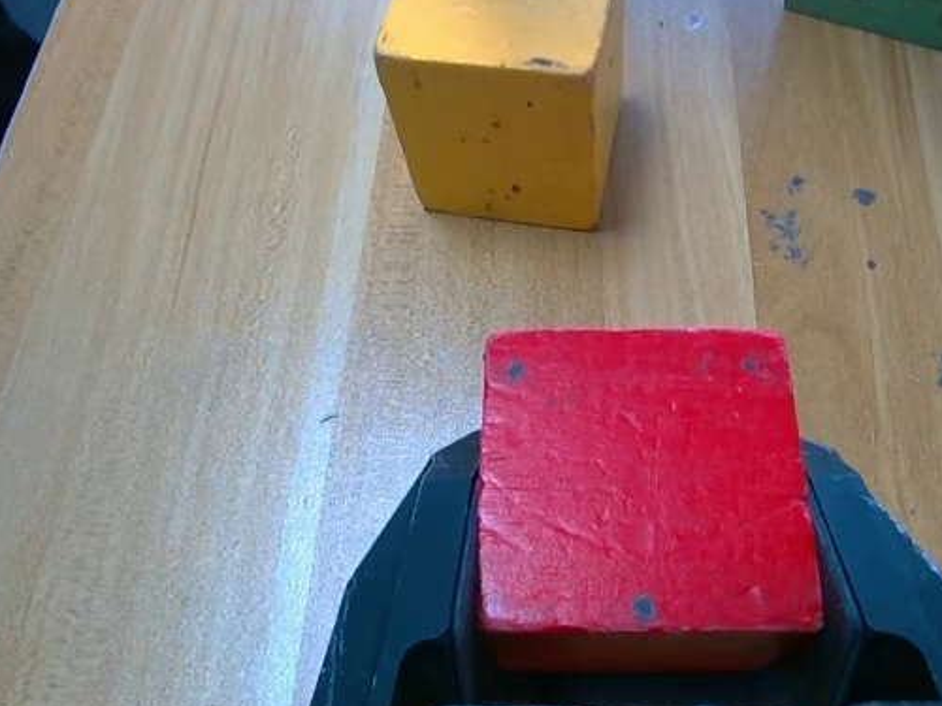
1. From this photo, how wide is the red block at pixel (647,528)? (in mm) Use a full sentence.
From the image, the width of the red block at pixel (647,528) is estimated at 40 millimeters.
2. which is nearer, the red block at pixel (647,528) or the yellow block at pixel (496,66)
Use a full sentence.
Of the red block at pixel (647,528) and the yellow block at pixel (496,66), the shallower in depth is the red block.
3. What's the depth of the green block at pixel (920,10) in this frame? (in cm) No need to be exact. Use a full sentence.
The green block at pixel (920,10) lies at roughly 16 centimeters from the camera.
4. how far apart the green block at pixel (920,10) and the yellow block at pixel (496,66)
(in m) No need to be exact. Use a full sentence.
From the green block at pixel (920,10) to the yellow block at pixel (496,66) it is 0.10 meters.
